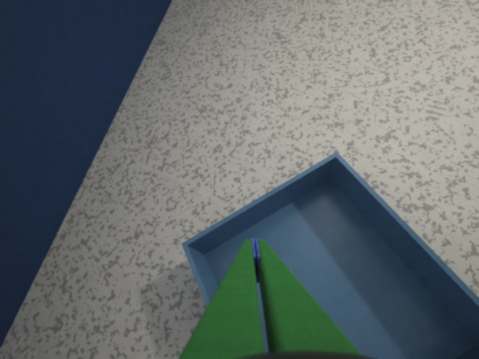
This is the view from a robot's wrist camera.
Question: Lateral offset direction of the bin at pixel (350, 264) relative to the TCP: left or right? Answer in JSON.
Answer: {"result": "right"}

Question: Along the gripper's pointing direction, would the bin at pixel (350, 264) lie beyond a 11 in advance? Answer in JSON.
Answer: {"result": false}

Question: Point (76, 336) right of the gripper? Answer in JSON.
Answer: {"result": false}

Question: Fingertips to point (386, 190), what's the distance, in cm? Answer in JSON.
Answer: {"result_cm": 36.2}

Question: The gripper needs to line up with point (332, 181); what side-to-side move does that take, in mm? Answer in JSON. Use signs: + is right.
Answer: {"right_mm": 158}

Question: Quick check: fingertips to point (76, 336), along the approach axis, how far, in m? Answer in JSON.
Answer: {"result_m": 0.204}

